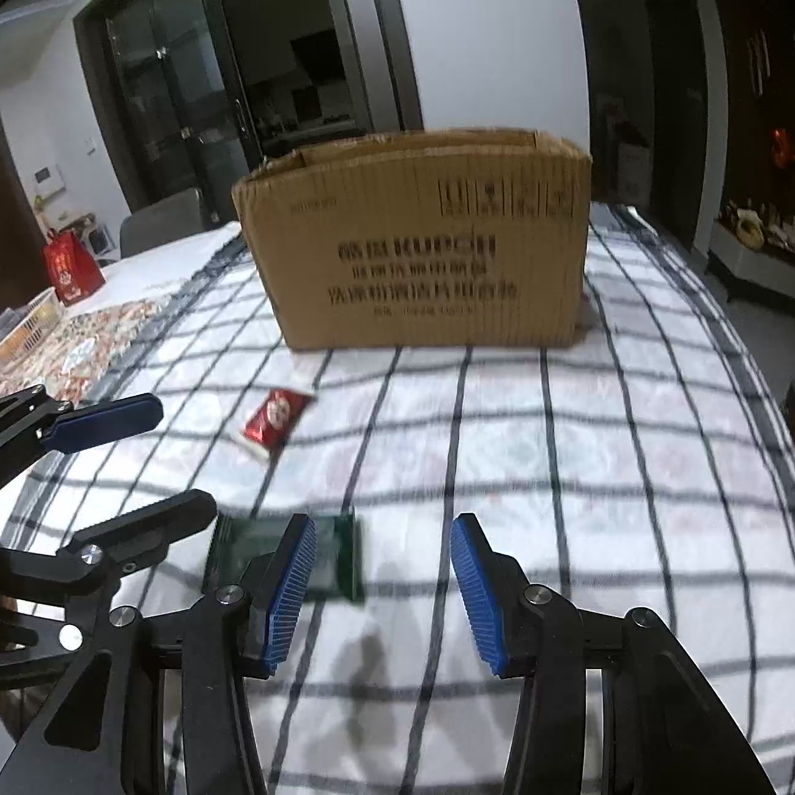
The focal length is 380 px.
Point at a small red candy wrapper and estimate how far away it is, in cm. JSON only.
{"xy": [263, 434], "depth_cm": 24.2}
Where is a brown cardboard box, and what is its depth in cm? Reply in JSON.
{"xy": [454, 235], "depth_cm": 21.5}
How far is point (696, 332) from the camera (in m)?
0.259
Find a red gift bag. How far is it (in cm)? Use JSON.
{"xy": [76, 277], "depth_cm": 64.8}
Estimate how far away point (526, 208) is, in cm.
19.0
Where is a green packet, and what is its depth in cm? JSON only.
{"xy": [240, 539], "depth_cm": 20.0}
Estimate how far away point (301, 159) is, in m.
0.298
